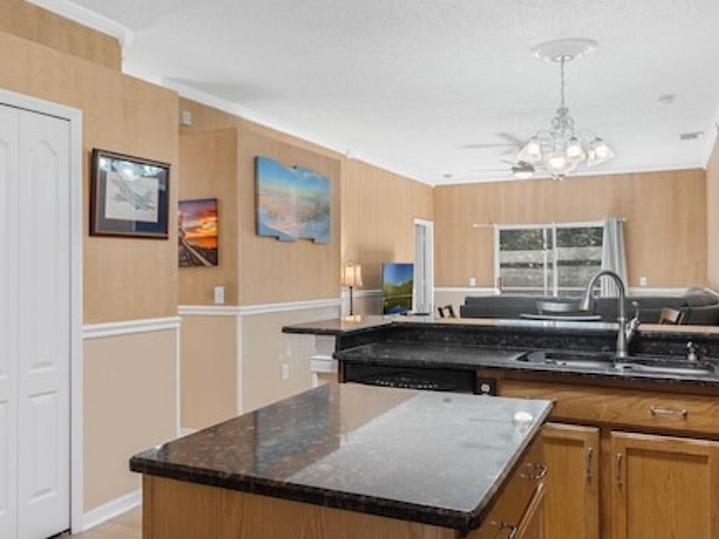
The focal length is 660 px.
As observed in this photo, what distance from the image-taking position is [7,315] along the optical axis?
2.88 meters

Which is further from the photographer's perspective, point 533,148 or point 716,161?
point 716,161

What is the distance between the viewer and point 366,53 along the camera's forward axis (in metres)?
4.44

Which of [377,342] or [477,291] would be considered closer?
[377,342]

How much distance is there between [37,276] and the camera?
302cm

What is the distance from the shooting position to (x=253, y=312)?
5.05 m

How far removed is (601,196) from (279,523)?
10.1m

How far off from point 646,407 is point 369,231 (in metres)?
6.14

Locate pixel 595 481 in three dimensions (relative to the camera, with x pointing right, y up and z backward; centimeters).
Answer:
(89, -80, -258)

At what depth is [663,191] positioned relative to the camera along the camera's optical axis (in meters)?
10.1

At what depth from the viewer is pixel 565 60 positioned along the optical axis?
4587 millimetres

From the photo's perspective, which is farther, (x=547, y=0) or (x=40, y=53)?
(x=547, y=0)

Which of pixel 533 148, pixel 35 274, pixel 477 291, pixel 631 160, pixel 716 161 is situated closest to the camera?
pixel 35 274

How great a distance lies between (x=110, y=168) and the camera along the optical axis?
343 centimetres

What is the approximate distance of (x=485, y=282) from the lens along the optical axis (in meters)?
11.1

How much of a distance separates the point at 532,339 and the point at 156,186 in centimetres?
224

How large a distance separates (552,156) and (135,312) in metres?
3.41

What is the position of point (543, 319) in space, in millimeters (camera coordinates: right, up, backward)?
(999, -270, -3671)

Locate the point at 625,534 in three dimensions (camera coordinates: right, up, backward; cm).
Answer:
(99, -100, -257)

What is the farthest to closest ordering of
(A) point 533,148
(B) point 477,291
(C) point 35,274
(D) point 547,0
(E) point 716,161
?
(B) point 477,291, (E) point 716,161, (A) point 533,148, (D) point 547,0, (C) point 35,274

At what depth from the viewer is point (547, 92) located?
5.51 meters

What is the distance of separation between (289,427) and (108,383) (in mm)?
2215

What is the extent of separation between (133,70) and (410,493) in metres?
4.31
